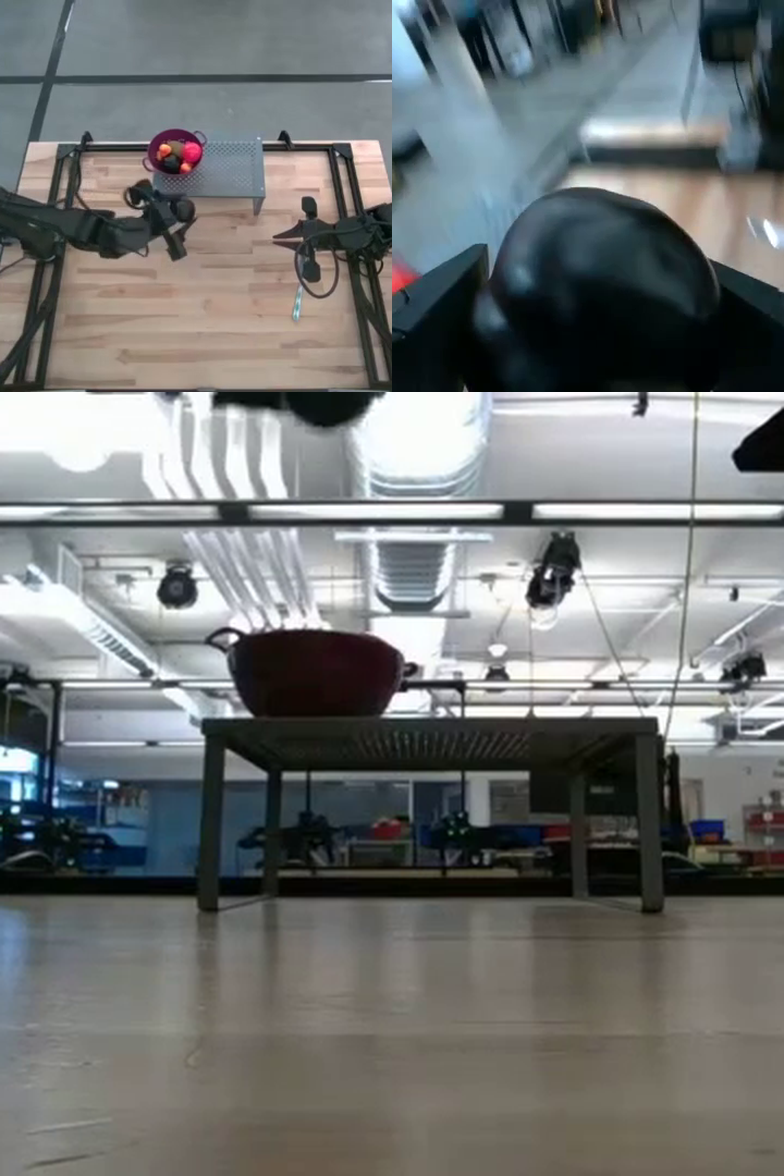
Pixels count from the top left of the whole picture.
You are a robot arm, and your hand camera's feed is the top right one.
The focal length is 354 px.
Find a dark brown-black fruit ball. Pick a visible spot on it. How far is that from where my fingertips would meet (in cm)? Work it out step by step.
Where the fingertips would meet: pixel (580, 261), depth ≈ 11.0 cm
Dark brown-black fruit ball: pixel (599, 284), depth ≈ 6.5 cm
Forward = object depth - fingertip depth = 6.5 - 11.0 = -4.5 cm
Right of the fingertips ≈ -0.1 cm
Down from the fingertips ≈ -0.3 cm
Total distance = √(forward² + right² + down²) = √((-4.5)² + (-0.1)² + (-0.3)²) = 4.5 cm
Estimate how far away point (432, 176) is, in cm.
297.5
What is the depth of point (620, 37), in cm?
432.8
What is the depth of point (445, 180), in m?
2.857
